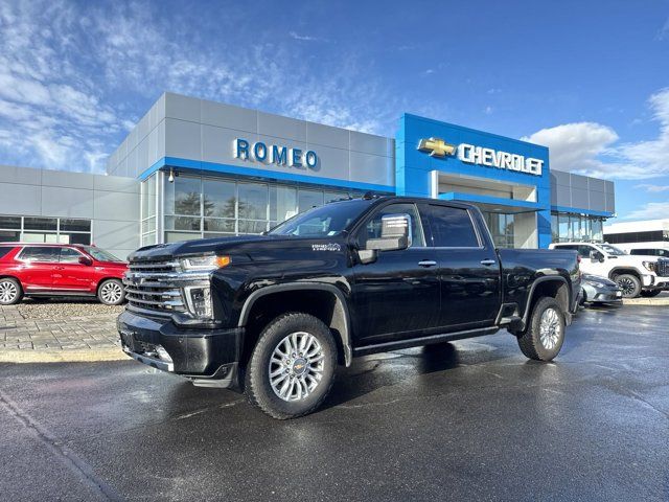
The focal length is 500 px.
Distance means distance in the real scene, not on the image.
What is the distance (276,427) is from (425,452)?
1.26 metres

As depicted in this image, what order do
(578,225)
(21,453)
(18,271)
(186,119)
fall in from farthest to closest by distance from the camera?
1. (578,225)
2. (186,119)
3. (18,271)
4. (21,453)

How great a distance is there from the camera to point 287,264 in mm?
4230

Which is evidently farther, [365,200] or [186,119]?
[186,119]

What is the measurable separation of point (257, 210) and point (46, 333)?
13.7 m

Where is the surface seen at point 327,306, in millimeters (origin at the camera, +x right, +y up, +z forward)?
(-64, -524, 4641)

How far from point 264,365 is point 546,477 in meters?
2.19

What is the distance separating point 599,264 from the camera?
16562 millimetres

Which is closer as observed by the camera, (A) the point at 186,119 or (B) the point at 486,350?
(B) the point at 486,350

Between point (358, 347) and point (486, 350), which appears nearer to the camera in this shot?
point (358, 347)

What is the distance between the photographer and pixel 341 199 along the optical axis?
18.9 feet

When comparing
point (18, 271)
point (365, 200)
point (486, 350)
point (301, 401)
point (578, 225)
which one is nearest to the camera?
point (301, 401)

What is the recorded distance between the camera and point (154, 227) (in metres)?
19.9

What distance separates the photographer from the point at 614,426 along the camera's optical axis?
419 centimetres

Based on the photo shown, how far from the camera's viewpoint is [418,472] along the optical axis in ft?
10.7

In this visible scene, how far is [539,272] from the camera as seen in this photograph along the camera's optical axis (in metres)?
6.49

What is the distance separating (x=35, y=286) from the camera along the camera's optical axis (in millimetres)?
13039

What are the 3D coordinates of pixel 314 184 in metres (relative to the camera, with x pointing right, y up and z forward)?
(-0.94, 3.05, 22.73)

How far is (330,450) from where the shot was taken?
3.63 metres

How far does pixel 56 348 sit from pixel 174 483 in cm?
477

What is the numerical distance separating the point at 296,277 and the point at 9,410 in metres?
2.95

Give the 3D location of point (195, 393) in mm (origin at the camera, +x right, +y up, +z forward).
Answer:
(-1430, -1473, 5109)

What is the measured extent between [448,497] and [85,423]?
3.09m
